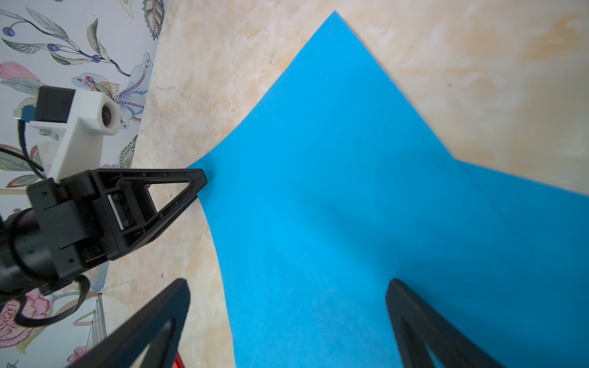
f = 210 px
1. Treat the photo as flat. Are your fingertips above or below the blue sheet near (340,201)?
Below.
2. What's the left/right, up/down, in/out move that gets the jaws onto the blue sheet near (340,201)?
2.9 centimeters right / 2.4 centimeters up / 3.8 centimeters forward.
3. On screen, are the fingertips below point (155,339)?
No.
